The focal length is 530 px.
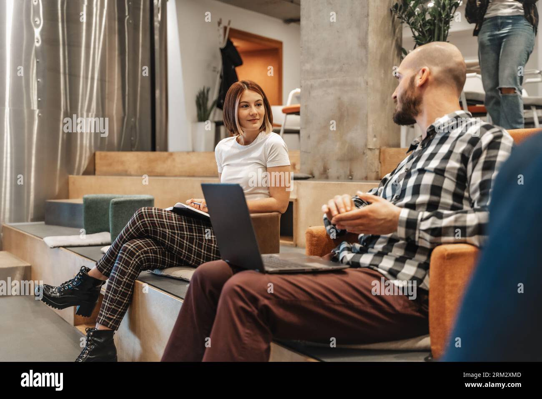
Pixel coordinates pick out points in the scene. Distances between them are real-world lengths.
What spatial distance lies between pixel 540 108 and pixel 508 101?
0.89 meters

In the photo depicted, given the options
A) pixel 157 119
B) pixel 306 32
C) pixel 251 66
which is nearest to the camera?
pixel 306 32

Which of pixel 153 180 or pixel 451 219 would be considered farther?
pixel 153 180

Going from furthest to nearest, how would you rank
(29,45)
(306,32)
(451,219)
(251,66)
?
(251,66)
(29,45)
(306,32)
(451,219)

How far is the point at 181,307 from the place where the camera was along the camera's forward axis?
1.63 meters

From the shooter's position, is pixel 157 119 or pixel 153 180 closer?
pixel 153 180

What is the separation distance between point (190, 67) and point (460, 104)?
4.44 meters

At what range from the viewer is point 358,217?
149 centimetres

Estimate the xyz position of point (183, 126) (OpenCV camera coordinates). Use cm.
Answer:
(-122, -102, 737)

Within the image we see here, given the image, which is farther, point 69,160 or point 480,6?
point 69,160

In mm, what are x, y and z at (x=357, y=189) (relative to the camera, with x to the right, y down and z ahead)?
(574, -68, 3500)

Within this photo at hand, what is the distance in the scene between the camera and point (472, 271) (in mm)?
333

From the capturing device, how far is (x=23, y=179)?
5.33 metres

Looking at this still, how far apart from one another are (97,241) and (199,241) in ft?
5.15

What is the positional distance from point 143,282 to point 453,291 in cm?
152

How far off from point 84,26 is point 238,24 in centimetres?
315

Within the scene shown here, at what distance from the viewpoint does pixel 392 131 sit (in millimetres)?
4227

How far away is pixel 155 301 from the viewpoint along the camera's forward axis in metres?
2.34

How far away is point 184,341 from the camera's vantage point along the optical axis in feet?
5.23

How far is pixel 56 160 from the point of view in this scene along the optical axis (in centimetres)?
557

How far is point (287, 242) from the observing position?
3971 mm

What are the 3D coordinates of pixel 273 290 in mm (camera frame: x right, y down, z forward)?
(6, 235, 1358)

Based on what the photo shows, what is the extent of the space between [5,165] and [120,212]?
2567mm
